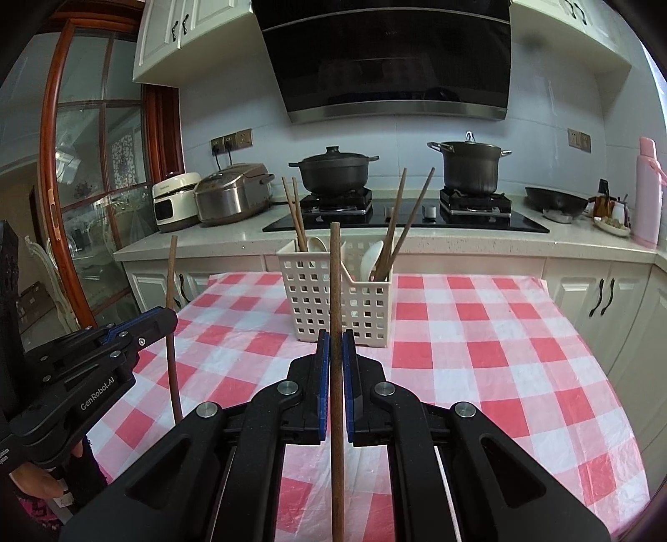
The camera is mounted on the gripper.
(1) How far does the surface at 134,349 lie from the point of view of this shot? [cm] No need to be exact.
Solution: 11
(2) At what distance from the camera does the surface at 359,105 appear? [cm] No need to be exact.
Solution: 84
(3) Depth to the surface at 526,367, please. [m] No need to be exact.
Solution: 0.27
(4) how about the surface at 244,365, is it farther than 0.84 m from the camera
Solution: no
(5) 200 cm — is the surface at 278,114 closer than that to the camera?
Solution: yes
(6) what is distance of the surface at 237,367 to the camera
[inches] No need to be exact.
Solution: 14
